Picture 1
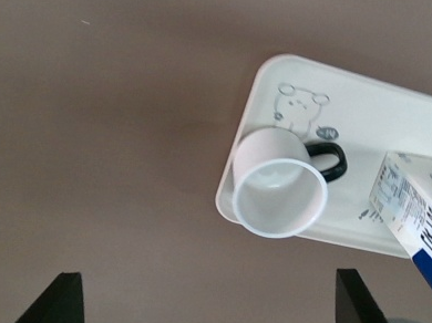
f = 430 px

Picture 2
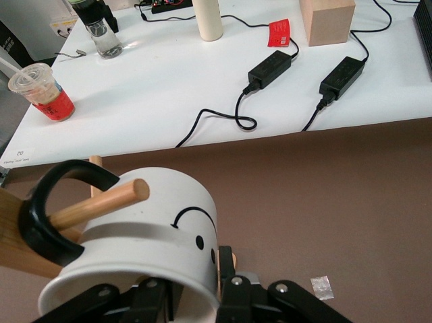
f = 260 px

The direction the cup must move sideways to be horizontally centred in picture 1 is left.
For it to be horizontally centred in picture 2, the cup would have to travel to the right.
